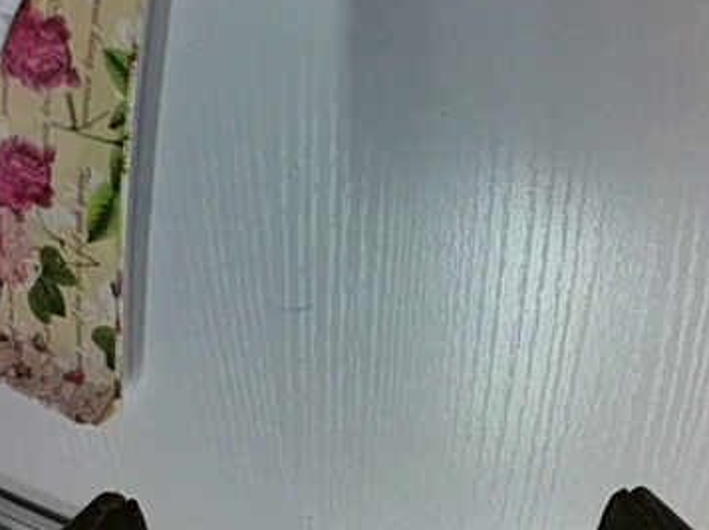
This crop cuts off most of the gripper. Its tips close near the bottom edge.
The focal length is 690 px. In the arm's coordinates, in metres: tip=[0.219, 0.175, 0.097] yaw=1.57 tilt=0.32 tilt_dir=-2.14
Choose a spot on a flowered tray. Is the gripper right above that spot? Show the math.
Flowered tray: pixel (24, 132)
Spot straight below the gripper: (486, 267)
Error right in the image ≈ -0.157 m
Error up in the image ≈ 0.032 m
Image right, in the arm's axes = (cos(yaw), sin(yaw)) = (cos(1.57), sin(1.57)) = (0.001, 1.000)
Image up, in the arm's axes = (-sin(yaw), cos(yaw)) = (-1.000, 0.001)
Move = error right × image right + error up × image up = -0.157 × (0.001, 1.000) + 0.032 × (-1.000, 0.001) = (-0.032, -0.157) m
Target = tip + move = (0.219, 0.175) + (-0.032, -0.157) = (0.187, 0.018) m
Length of the move = √((-0.032)² + (-0.157)²) = 0.160 m
Lined up (within 0.02 m)? 0.160 ≥ 0.02, so no
